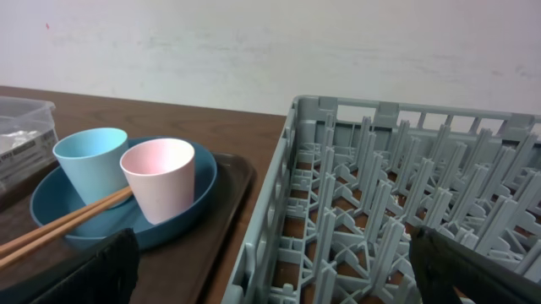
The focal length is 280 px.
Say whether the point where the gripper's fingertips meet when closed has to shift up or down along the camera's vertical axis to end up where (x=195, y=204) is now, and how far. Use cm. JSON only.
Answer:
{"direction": "down", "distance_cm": 2.4}

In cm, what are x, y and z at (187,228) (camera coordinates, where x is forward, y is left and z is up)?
(31.2, 9.2, -8.8)

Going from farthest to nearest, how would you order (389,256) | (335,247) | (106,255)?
(335,247), (389,256), (106,255)

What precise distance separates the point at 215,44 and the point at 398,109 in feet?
1.282

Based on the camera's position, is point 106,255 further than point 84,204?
No

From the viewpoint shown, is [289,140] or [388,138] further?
[388,138]

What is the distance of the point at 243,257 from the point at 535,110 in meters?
0.633

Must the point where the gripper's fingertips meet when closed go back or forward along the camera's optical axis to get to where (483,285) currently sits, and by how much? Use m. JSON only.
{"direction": "back", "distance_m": 0.031}

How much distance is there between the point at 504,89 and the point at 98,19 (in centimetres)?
85.5

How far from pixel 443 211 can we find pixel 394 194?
125mm

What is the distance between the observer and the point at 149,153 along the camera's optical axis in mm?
316

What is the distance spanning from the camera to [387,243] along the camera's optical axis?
0.737 feet

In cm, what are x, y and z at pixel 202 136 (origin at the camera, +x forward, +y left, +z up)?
(53.1, 12.7, 2.8)

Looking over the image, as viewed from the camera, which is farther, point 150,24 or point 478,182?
point 150,24

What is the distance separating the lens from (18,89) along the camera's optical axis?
74.6 centimetres

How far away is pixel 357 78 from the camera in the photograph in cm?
55.4

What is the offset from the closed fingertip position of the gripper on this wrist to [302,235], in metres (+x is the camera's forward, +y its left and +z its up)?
(0.224, -0.040, -0.063)

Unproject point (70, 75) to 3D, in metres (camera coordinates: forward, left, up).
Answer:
(0.709, 0.515, 0.197)

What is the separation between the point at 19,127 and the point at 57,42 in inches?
17.58

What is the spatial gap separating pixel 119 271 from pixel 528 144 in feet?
1.747

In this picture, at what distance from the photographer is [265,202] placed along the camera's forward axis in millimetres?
218

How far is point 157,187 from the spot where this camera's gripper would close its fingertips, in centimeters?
21.1

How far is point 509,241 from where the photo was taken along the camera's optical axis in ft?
0.986

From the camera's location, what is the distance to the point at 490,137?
0.413 meters

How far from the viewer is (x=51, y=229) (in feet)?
0.788

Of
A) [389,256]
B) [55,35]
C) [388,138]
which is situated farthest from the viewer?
[55,35]

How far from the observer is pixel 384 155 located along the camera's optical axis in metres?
0.458
